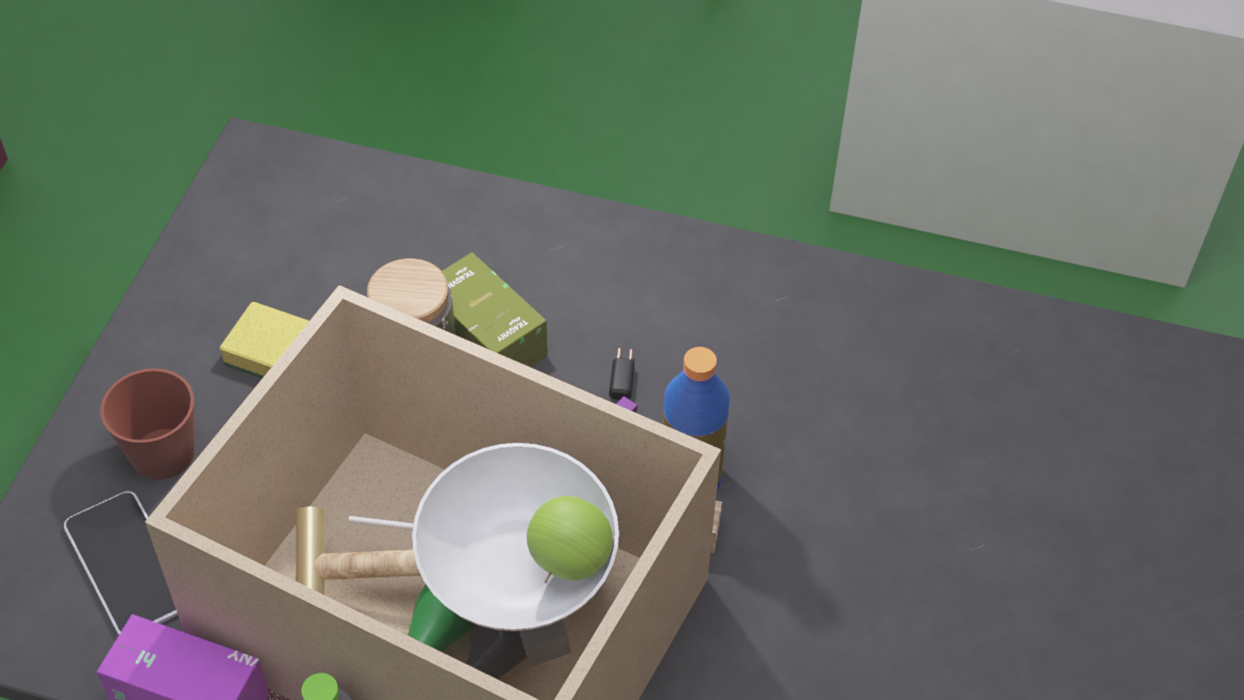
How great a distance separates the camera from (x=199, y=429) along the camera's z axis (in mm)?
1859

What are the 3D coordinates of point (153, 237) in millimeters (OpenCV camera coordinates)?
(-804, -192, 3075)

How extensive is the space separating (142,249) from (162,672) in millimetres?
1576

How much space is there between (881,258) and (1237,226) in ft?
2.084

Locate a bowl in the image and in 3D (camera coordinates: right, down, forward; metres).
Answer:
[492, 536], at (-0.117, 0.168, 1.619)

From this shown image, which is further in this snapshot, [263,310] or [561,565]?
[263,310]

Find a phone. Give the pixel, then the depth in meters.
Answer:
[121, 560], 1.750 meters

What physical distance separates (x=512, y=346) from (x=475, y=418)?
0.156 m

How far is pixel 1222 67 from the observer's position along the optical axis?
266.9cm

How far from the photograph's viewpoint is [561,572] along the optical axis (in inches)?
60.71

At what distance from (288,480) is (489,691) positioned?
1.288 feet

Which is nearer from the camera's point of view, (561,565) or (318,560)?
(561,565)

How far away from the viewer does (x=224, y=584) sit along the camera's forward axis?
5.061ft

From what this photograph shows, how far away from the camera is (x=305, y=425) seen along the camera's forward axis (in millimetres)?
1717

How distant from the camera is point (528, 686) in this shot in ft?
5.504

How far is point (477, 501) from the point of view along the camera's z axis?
1.627 metres

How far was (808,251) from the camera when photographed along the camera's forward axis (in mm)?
2025

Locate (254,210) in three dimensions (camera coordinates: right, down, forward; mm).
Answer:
(-420, -159, 2050)
